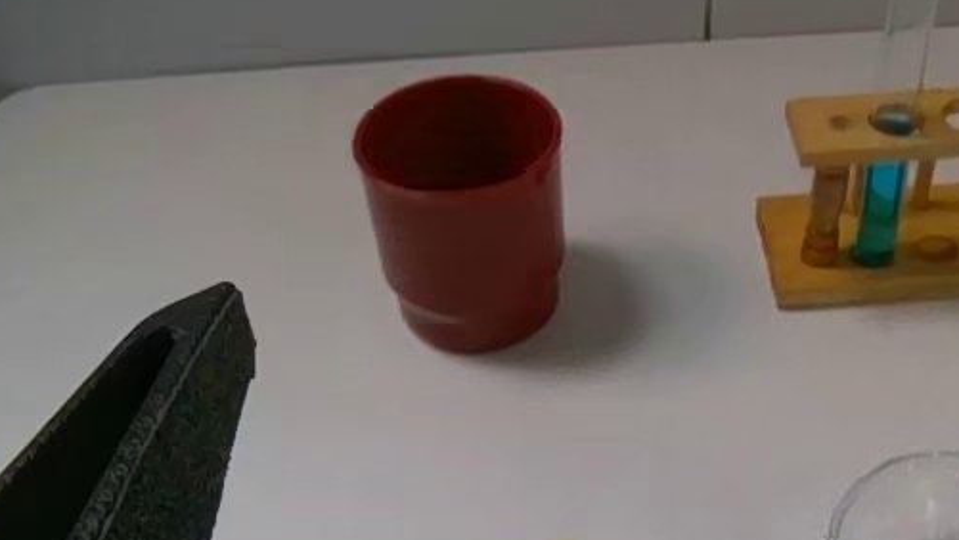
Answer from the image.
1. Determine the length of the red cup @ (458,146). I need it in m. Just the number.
0.114
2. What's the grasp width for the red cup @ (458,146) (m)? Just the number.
0.072
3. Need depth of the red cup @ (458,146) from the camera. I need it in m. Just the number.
0.528
